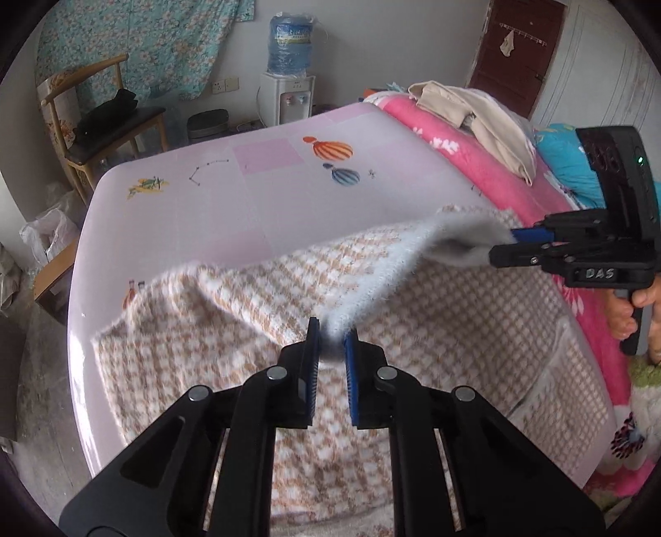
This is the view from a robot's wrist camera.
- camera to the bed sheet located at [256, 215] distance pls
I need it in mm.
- approximately 278 millimetres
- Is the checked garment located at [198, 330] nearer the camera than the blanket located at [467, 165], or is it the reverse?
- the checked garment
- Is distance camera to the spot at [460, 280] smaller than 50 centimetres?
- yes
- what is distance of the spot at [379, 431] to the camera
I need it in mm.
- approximately 132 millimetres
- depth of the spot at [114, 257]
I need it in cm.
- approximately 21.2 centimetres
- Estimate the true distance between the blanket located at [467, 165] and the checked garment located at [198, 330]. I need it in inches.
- approximately 18.1 inches
